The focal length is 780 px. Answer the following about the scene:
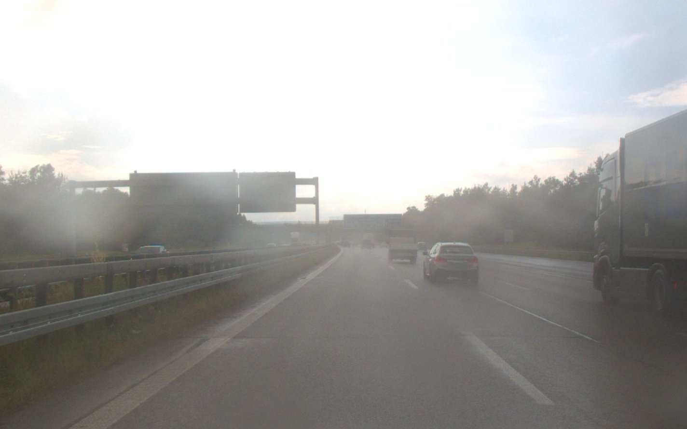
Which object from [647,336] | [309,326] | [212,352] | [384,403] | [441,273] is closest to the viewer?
[384,403]

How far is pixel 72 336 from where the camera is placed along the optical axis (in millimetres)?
10641

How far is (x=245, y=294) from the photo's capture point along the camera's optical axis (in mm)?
20526

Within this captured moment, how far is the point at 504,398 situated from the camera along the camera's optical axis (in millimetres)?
7437

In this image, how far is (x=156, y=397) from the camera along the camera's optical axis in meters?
7.57

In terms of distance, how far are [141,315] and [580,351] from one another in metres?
7.72

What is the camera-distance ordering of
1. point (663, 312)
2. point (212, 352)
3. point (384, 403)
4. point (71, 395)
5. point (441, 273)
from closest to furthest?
point (384, 403)
point (71, 395)
point (212, 352)
point (663, 312)
point (441, 273)

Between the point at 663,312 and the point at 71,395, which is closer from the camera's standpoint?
the point at 71,395

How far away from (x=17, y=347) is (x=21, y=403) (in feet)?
6.75

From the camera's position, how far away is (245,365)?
9.55 m

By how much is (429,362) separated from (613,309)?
909 centimetres

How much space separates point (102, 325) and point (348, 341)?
150 inches

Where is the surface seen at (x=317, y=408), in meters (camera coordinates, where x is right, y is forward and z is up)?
(-0.24, 7.14, -1.70)

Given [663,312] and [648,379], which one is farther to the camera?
[663,312]

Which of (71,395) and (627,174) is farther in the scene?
(627,174)

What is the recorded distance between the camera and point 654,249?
16.5m

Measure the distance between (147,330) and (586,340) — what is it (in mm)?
6855

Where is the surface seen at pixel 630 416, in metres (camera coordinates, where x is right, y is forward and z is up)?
(2.51, 6.65, -1.69)

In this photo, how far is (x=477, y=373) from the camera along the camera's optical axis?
8.83m

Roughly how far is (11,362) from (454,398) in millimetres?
4773

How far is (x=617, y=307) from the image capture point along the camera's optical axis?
58.6 ft

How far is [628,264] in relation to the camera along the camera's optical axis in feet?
59.5

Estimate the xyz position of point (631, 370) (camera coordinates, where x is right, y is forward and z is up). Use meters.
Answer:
(3.43, 9.06, -1.78)
